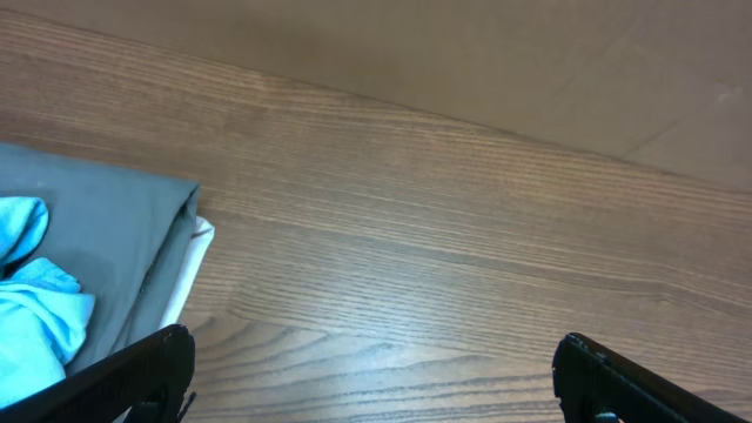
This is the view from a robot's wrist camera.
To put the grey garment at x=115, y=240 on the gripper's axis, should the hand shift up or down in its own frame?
Move down.
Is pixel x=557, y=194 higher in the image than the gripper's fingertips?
Yes.
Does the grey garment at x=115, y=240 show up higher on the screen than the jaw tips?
Yes.
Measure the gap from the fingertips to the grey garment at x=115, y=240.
The gap is 21.9 centimetres.
